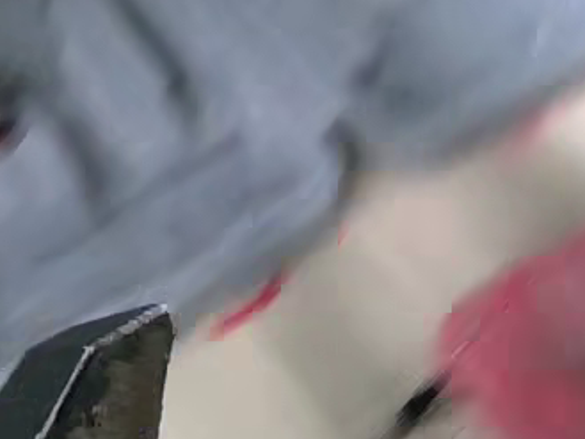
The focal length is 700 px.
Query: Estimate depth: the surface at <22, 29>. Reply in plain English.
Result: About 0.207 m from the camera.
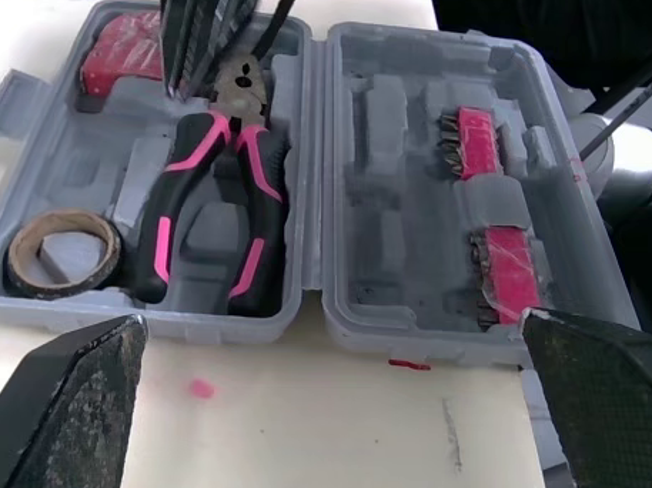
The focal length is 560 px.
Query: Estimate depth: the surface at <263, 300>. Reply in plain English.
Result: About 0.211 m from the camera.
